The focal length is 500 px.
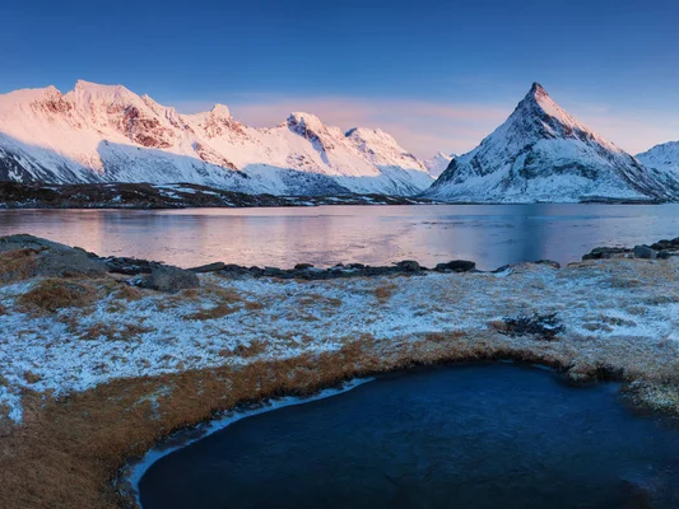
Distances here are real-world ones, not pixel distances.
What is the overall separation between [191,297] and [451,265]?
26987 millimetres

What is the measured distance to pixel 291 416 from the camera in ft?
58.0

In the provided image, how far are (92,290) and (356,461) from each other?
17782mm

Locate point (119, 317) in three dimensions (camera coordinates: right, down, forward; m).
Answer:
(-10.09, 2.90, 23.35)

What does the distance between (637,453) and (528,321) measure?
1160 cm

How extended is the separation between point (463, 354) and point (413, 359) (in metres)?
2.42

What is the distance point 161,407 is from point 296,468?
525 cm

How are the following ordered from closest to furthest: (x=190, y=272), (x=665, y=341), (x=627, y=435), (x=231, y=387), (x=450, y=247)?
(x=627, y=435) < (x=231, y=387) < (x=665, y=341) < (x=190, y=272) < (x=450, y=247)

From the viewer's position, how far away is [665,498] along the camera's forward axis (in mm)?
12603

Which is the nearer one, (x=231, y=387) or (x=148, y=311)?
(x=231, y=387)

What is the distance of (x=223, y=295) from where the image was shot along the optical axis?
93.0ft

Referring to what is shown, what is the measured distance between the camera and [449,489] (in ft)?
43.8

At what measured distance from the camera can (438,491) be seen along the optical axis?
13.3 m

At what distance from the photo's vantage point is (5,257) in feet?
107

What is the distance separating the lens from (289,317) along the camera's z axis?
2580cm

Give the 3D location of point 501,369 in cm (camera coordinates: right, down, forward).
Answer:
(705, 503, 2164)

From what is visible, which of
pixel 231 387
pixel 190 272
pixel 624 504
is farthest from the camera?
pixel 190 272

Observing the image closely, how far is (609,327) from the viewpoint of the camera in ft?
78.8

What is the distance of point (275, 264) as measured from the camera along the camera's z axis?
192 feet

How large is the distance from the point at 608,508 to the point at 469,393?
7.16 metres

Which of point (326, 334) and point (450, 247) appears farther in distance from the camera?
point (450, 247)

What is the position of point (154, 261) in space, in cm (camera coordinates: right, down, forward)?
(-2067, 80, 5697)

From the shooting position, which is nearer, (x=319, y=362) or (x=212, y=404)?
(x=212, y=404)
